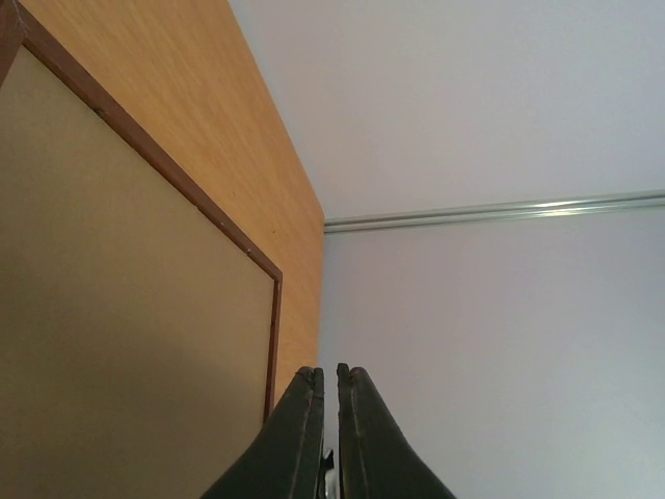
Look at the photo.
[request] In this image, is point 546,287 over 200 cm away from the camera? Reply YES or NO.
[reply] NO
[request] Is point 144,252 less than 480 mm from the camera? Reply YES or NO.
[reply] YES
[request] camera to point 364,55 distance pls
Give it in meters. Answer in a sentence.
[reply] The estimated depth of point 364,55 from the camera is 0.570 m.
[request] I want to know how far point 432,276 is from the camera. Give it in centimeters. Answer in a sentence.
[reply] Point 432,276 has a depth from the camera of 88.4 cm.
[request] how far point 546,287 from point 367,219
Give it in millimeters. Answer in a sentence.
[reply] As the crow flies, point 546,287 to point 367,219 is 402 mm.
